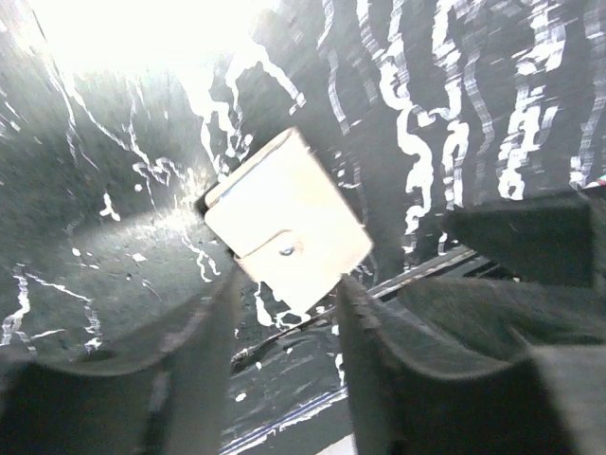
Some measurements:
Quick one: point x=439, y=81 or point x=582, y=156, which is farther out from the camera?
Point x=582, y=156

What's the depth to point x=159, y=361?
70 millimetres

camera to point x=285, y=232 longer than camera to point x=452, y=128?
No

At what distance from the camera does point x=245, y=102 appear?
252 millimetres

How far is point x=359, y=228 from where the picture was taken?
297 millimetres

